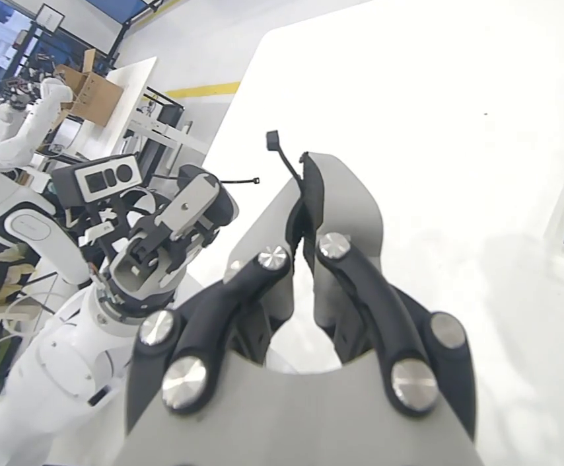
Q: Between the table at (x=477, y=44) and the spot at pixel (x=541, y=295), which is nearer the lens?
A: the spot at pixel (x=541, y=295)
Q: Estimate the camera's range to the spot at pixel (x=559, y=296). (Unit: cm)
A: 24.1cm
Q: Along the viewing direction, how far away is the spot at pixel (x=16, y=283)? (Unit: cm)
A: 284.3cm
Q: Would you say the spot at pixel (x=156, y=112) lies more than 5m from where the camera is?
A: no
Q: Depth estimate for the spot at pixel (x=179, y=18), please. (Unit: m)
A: 3.036m
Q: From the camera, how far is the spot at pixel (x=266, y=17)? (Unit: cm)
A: 189.5cm
